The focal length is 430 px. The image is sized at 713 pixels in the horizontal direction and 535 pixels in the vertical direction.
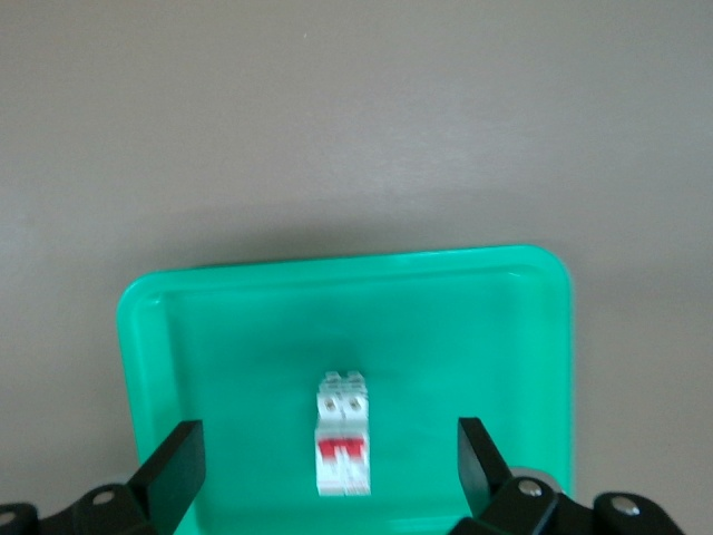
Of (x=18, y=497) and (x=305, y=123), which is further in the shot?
(x=18, y=497)

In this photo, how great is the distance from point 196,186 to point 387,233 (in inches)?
5.77

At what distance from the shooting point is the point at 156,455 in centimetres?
12.4

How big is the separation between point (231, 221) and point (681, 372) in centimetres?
37.4

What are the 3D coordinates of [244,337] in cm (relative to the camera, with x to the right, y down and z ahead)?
(-9.0, 5.3, 33.9)

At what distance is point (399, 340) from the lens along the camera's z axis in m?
0.338

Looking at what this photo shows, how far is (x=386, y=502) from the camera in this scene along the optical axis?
0.359 m

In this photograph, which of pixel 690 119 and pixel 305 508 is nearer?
pixel 690 119

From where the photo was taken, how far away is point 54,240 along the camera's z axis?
0.327m

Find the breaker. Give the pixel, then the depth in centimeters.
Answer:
[342, 446], 28.4 centimeters

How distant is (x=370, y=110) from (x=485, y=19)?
10.3 cm

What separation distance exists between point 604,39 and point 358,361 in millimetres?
298

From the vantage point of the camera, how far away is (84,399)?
346 mm

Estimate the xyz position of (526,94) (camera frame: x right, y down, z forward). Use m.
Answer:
(0.121, -0.127, 0.311)

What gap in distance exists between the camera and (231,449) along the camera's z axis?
1.159ft

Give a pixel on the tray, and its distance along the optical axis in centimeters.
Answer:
(334,268), 30.9 centimeters

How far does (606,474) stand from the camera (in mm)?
354

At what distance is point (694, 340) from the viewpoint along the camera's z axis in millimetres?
337
